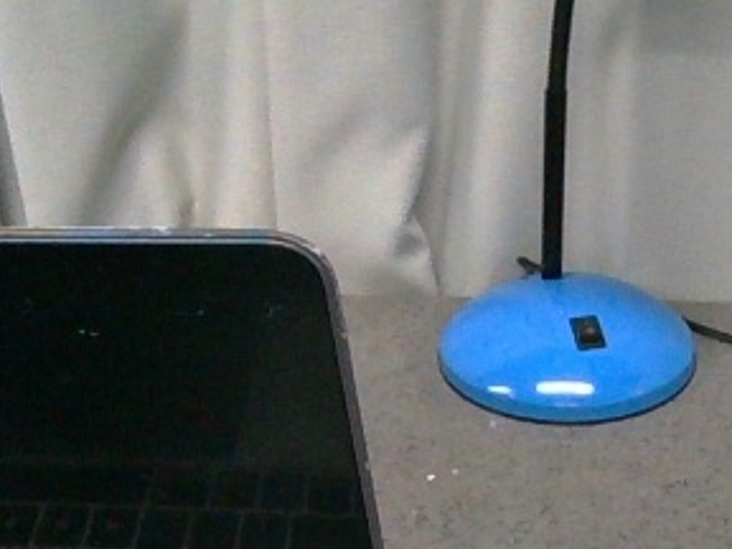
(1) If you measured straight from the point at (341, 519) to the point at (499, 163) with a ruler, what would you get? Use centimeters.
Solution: I get 42.7 centimeters.
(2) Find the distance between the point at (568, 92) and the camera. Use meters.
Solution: The depth is 0.591 meters.
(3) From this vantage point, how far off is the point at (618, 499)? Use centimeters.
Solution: Approximately 45.5 centimeters.
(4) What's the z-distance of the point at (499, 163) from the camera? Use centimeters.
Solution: That's 62.6 centimeters.
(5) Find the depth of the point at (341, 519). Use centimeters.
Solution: Approximately 22.7 centimeters.
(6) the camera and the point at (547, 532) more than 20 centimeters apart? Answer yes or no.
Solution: Yes.
